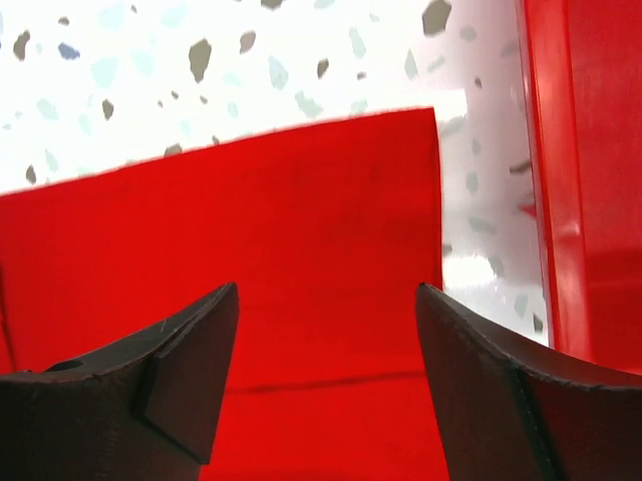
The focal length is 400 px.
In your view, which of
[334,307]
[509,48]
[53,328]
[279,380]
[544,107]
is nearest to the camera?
[544,107]

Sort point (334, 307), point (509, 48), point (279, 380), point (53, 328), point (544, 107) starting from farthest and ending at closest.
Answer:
1. point (53, 328)
2. point (279, 380)
3. point (334, 307)
4. point (509, 48)
5. point (544, 107)

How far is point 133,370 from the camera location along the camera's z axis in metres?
0.07

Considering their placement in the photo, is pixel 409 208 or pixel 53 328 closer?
pixel 409 208

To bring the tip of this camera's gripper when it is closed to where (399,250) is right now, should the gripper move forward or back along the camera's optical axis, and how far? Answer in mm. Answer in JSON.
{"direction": "forward", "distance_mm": 97}

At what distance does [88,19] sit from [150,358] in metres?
0.26

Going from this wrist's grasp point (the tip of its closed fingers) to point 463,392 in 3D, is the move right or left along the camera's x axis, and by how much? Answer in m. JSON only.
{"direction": "right", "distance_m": 0.035}

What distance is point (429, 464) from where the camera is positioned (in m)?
0.28

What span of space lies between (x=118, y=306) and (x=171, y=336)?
23.3cm

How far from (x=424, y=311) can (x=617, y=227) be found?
155 millimetres

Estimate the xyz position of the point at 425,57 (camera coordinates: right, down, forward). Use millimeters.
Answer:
(54, -105, 218)

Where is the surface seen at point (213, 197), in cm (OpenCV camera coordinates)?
(-7.6, -3.2, 25.9)

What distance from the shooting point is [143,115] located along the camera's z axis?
0.838ft

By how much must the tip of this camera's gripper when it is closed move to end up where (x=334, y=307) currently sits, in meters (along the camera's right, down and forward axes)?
(0.005, 0.022, 0.113)

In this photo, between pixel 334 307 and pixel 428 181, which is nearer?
pixel 428 181

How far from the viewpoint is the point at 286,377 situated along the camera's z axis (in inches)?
11.07

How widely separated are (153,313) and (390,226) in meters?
0.18

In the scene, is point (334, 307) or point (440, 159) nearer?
point (440, 159)

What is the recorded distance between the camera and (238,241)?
0.26 meters

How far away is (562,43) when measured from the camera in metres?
0.14

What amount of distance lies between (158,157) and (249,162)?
2.49 inches

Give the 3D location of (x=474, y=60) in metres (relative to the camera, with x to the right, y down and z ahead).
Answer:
(0.080, -0.102, 0.214)

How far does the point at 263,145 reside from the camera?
0.24 meters

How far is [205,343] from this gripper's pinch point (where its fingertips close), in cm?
5.2

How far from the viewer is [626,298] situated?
0.735 ft

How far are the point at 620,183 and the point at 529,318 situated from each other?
9.2 cm

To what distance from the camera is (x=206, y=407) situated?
111 millimetres
